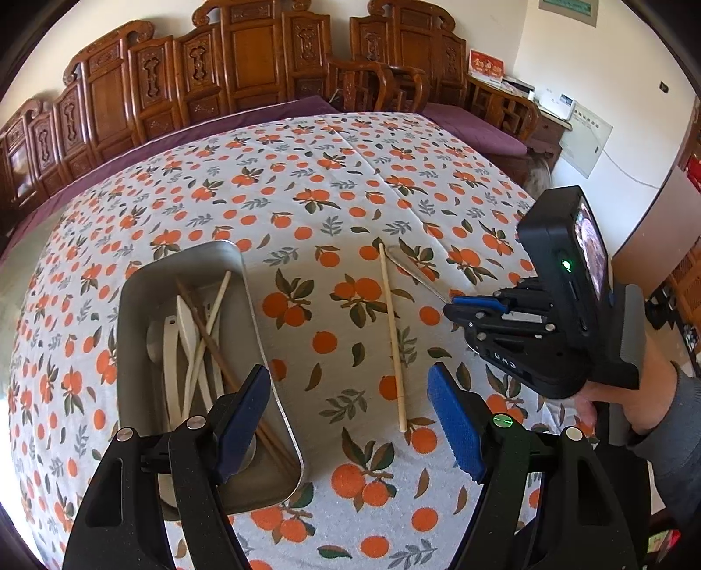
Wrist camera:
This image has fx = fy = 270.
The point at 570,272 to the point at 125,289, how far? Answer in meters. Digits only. 0.317
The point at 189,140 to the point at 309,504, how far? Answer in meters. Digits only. 1.073
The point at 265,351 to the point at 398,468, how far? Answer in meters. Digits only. 0.144
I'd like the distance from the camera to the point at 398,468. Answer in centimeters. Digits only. 17.0
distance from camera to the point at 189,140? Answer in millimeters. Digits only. 724
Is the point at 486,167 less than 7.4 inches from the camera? No
